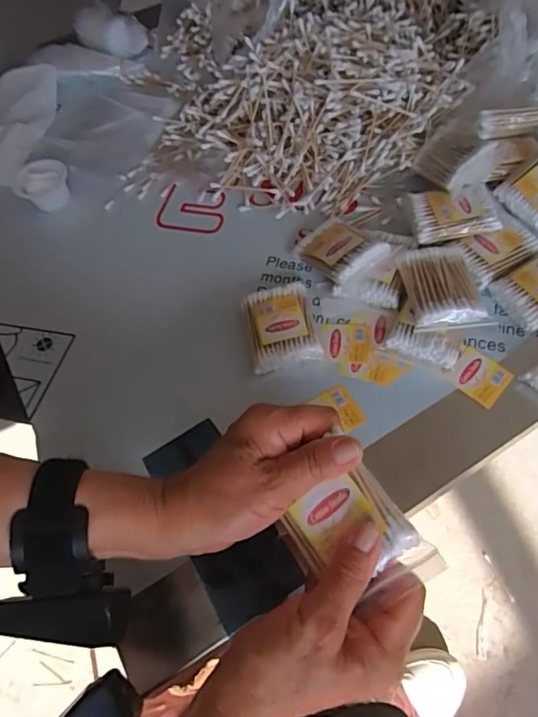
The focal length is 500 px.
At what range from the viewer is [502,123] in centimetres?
45.2

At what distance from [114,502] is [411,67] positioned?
48.8 cm

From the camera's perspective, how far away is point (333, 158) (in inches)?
19.72

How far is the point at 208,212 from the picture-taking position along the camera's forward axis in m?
0.529

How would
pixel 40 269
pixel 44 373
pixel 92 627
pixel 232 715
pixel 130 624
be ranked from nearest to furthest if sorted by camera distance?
pixel 232 715, pixel 92 627, pixel 130 624, pixel 44 373, pixel 40 269

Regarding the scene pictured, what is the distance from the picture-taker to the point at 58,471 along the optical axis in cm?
28.3

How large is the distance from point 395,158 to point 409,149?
0.060 feet

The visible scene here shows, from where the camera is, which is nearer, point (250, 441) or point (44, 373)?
point (250, 441)

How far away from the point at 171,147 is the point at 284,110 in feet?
0.426

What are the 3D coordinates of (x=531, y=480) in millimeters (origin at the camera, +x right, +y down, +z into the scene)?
(432, 199, 769)

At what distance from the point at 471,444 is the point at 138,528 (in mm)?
241

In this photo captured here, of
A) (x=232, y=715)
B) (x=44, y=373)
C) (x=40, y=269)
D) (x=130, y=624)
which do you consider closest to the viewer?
(x=232, y=715)

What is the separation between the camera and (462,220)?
430 mm

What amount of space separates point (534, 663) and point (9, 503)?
0.727m

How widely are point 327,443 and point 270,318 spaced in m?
0.175

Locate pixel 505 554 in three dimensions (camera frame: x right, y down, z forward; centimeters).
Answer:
(37.3, 30.8, 73.9)

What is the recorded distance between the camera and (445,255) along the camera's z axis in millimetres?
415

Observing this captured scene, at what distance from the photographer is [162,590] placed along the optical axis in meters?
0.352

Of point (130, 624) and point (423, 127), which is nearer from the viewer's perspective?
point (130, 624)

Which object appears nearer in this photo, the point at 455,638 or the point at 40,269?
the point at 40,269

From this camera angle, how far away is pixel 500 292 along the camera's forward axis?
1.354ft

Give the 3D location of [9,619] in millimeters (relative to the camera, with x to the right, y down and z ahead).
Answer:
(-136, 140, 281)

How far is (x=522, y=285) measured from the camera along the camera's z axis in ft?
1.327
